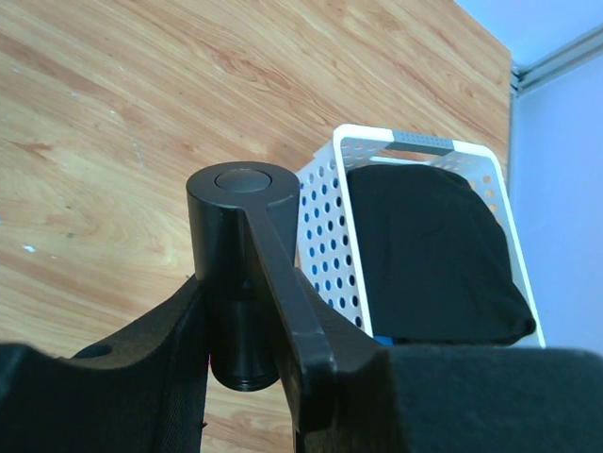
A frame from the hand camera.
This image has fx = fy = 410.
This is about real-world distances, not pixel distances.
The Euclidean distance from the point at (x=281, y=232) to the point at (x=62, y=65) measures 11.2 in.
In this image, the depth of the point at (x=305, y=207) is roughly 13.7 in.
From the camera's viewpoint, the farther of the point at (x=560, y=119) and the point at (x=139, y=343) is the point at (x=560, y=119).
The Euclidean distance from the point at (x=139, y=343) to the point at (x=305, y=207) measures 10.9 in.
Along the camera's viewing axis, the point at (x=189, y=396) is 3.4 in out.
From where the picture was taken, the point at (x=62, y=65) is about 11.4 in away.
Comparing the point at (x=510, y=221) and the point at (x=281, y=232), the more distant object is the point at (x=510, y=221).
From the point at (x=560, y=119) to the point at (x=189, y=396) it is 28.8 in.
